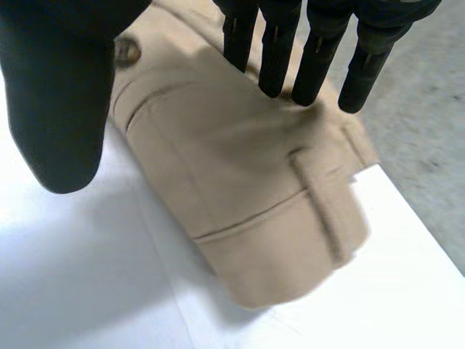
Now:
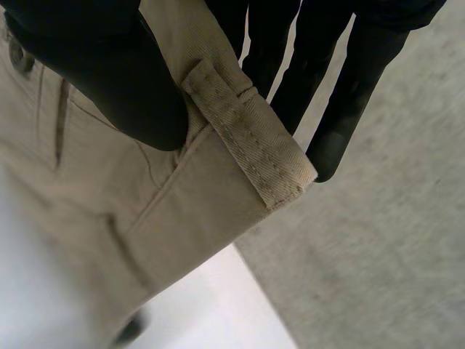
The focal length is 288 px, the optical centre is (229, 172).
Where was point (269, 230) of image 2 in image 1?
[454, 166]
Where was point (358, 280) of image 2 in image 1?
out of view
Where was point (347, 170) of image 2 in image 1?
out of view
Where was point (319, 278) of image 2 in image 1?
out of view
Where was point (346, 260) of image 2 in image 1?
out of view
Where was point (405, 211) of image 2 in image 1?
out of view
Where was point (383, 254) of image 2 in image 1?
out of view
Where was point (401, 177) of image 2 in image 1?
out of view
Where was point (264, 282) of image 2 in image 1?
[441, 236]
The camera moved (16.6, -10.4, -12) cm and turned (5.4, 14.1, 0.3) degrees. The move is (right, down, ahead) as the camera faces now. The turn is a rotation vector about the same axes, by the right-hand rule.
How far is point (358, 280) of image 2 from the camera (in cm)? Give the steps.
In image 1: out of view, so can't triangulate
Depth ≈ 60.7 cm
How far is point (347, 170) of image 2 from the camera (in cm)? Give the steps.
In image 1: out of view, so can't triangulate
Depth ≈ 61.3 cm
